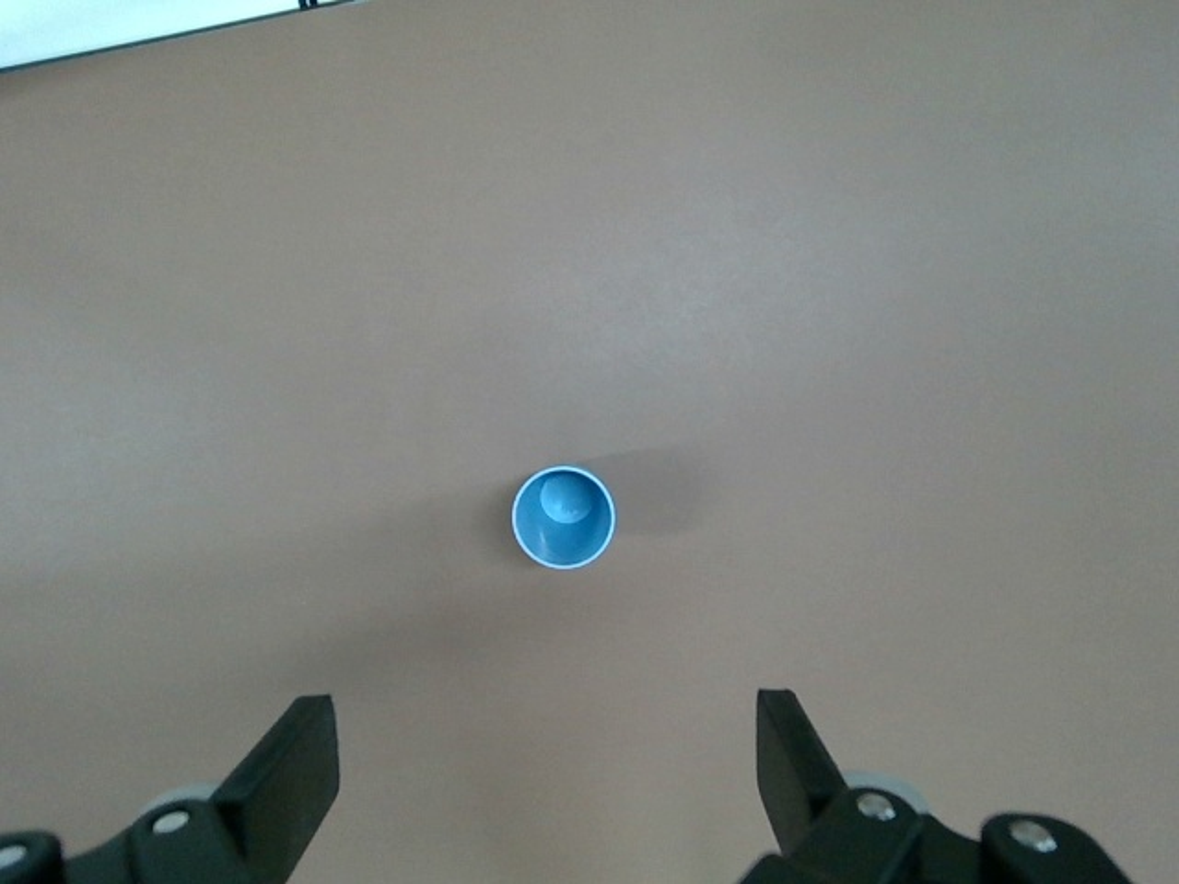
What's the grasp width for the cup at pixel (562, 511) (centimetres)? Close to 8.5 cm.
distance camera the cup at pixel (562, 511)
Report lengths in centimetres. Estimated at 62.9 cm.
